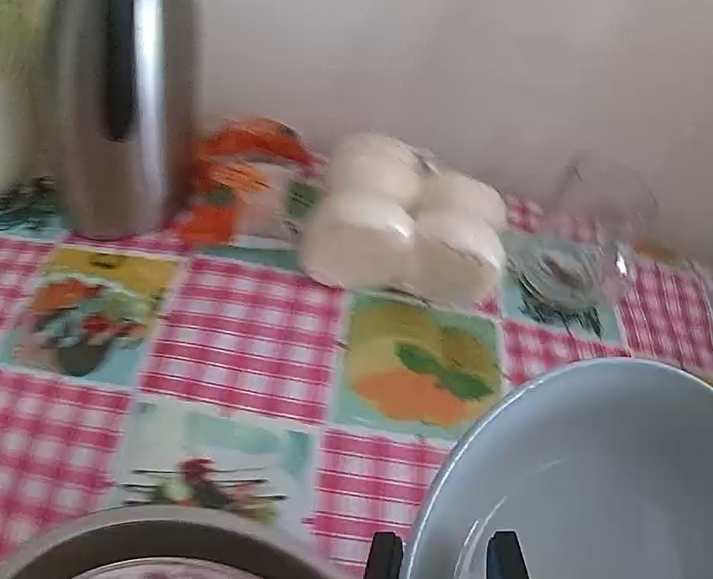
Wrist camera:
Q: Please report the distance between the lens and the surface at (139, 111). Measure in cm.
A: approx. 33.9 cm
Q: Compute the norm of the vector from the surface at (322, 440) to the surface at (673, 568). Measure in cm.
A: approx. 22.9 cm
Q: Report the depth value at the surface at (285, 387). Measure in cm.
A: approx. 33.0 cm
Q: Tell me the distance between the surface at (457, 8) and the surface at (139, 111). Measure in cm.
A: approx. 28.8 cm
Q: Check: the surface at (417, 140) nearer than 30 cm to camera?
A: no
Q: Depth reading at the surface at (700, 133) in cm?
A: approx. 47.4 cm
